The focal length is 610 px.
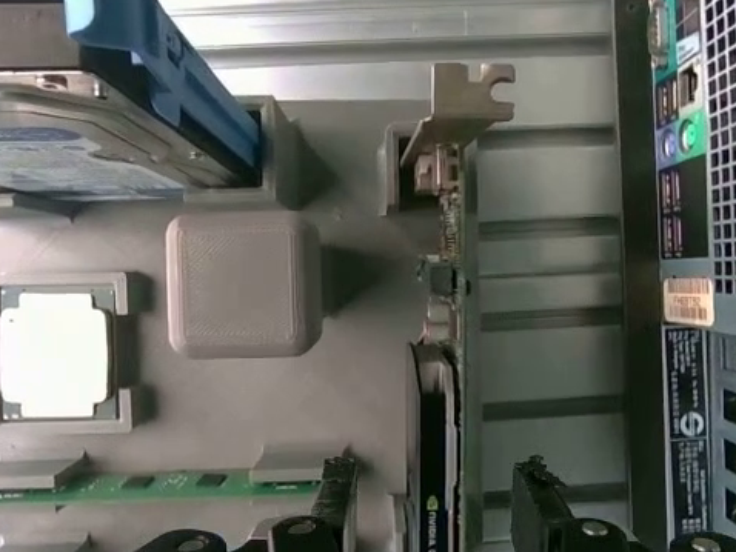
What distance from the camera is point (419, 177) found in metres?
0.203

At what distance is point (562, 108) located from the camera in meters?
0.261

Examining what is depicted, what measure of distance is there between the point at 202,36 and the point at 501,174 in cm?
14.2

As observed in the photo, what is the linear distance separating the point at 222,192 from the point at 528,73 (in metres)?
0.141

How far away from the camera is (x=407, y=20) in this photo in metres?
0.264

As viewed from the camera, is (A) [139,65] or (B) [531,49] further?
(B) [531,49]

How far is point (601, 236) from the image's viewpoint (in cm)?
26.0

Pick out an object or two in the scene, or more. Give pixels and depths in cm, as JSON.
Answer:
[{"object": "holder", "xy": [299, 462], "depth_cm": 24.7}, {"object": "gpu", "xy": [439, 375], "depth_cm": 18.5}]

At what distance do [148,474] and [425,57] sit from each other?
21.2 centimetres

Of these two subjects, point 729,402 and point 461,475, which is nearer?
point 461,475

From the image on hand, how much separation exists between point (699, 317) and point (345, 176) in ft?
0.494

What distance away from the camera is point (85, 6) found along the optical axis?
10.1 centimetres

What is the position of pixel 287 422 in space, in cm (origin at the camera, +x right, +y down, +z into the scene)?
(-3.4, 6.3, 26.1)

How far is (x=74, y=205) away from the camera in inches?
10.12

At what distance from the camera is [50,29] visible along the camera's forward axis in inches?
4.33

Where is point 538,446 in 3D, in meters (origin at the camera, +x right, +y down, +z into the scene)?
(0.075, 0.076, 0.262)

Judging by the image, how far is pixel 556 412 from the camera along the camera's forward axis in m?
0.261

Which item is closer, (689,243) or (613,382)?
(689,243)
